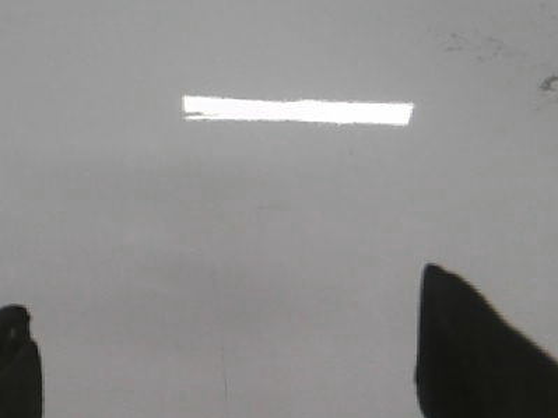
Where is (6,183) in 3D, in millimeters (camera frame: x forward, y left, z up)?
(361, 147, 13)

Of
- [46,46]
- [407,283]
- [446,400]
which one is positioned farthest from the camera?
[407,283]

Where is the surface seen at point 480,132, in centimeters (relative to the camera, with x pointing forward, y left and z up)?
(37.1, -10.5, 4.1)

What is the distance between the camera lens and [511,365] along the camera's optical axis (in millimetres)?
92

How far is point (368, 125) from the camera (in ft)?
1.205

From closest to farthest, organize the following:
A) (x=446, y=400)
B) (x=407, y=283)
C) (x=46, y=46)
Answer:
(x=446, y=400), (x=46, y=46), (x=407, y=283)

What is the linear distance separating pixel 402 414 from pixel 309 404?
0.163 feet

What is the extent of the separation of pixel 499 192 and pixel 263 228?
4.94 inches

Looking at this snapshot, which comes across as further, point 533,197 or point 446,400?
point 533,197

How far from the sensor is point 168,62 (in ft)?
1.171

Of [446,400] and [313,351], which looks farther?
[313,351]

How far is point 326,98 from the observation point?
36.4 cm

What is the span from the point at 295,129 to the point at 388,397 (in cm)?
15.3

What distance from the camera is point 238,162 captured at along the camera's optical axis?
14.37 inches

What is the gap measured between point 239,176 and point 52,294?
0.393 feet

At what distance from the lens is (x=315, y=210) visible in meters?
0.371

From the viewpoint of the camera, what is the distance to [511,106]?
37.1 centimetres

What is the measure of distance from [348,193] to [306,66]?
7.1 cm

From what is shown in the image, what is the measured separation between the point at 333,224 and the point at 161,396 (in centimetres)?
13.2

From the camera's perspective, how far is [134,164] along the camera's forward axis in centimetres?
36.2

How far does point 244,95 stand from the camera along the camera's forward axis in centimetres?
36.1

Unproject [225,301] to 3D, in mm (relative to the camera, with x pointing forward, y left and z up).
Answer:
(374, 29, -50)
